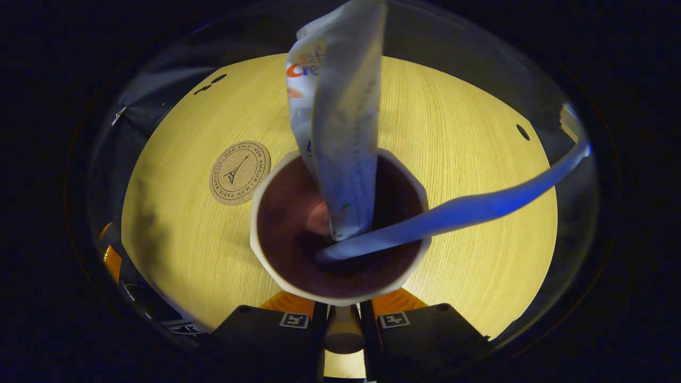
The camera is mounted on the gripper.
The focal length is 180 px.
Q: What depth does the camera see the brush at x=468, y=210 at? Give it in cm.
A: 3.9
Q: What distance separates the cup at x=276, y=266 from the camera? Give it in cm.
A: 6.4
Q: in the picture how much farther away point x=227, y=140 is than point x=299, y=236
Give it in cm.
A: 7.6
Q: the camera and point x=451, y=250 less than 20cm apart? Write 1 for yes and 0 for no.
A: 1
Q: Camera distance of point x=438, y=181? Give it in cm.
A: 16.1
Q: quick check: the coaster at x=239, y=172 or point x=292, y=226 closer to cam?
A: point x=292, y=226
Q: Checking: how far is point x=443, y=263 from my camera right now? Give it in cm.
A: 13.4
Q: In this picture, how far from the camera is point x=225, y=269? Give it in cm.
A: 14.0
